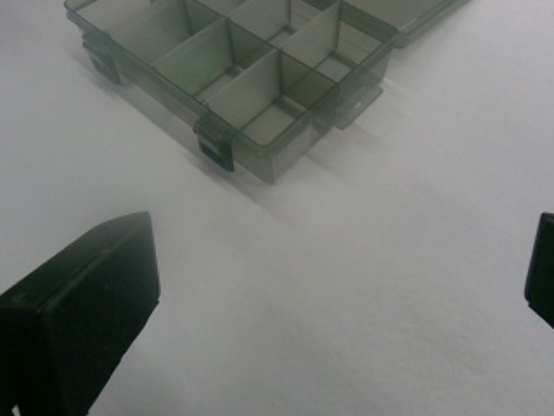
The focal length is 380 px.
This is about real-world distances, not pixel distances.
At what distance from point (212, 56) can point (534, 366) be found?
0.268 metres

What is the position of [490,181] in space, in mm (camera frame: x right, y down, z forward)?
(136, -17, 229)

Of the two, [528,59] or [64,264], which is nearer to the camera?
[64,264]

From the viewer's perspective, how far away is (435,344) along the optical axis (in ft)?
0.615

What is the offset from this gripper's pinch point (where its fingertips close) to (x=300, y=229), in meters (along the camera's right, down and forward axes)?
(-0.003, 0.006, 0.112)

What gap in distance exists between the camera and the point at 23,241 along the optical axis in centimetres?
23.2

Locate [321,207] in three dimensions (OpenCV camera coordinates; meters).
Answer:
(0.027, -0.001, 0.229)

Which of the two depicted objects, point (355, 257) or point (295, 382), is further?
point (355, 257)

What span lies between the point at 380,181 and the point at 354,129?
0.044 m

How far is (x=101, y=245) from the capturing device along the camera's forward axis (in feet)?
0.247

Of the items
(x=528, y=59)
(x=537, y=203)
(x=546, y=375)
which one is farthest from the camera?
(x=528, y=59)

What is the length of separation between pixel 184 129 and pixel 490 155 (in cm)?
20.7

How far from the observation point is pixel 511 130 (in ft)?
0.807

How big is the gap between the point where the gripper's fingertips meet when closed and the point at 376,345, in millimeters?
107

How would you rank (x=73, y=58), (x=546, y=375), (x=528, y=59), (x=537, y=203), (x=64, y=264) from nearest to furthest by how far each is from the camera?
(x=64, y=264) → (x=546, y=375) → (x=537, y=203) → (x=528, y=59) → (x=73, y=58)

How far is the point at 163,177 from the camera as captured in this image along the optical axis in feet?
0.809

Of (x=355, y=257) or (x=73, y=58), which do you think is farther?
(x=73, y=58)

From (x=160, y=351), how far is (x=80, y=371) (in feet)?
0.466

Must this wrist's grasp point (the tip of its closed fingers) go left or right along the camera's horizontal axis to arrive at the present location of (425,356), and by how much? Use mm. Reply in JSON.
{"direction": "right", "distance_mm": 58}

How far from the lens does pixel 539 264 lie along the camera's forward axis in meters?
0.081

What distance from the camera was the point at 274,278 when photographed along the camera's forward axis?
0.210m

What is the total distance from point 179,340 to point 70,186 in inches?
4.95

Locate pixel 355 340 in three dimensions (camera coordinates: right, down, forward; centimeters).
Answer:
(4.1, 6.8, 19.1)

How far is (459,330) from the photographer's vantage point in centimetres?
19.0

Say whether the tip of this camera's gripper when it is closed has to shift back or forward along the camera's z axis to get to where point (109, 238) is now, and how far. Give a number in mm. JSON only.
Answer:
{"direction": "back", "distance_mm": 34}

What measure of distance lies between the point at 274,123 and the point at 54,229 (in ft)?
0.496

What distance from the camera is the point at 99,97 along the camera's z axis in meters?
0.283
